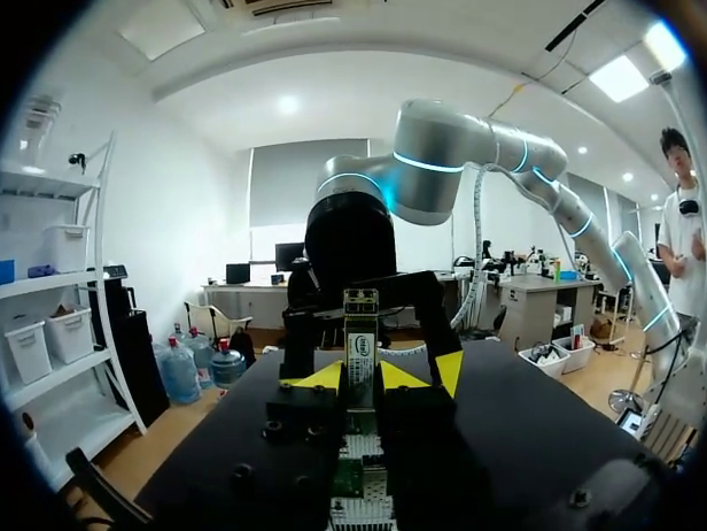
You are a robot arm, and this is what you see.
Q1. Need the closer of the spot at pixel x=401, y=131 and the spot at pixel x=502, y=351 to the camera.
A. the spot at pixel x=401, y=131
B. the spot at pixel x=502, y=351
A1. A.

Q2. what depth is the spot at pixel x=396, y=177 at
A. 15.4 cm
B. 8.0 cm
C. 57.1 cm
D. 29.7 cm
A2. D.

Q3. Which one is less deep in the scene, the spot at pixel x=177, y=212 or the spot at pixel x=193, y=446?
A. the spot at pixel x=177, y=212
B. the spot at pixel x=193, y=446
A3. B.

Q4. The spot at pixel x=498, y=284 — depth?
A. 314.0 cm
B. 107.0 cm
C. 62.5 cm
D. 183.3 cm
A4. D.

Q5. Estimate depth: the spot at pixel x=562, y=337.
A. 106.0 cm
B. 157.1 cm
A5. B.

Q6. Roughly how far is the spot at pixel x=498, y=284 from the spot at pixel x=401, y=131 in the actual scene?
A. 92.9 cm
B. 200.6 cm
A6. B.

